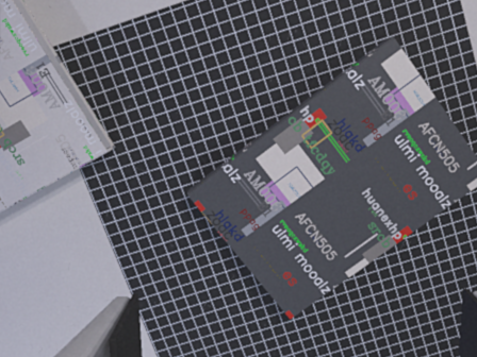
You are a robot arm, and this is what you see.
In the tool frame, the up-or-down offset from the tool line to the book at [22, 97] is 34 mm up.
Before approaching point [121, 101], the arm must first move 110 mm left and 29 mm up.
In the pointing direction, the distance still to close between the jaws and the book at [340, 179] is 248 mm.
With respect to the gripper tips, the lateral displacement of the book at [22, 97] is 173 mm left.
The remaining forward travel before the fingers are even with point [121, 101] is 264 mm.
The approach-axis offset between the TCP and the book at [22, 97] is 244 mm.
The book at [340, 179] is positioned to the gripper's right.
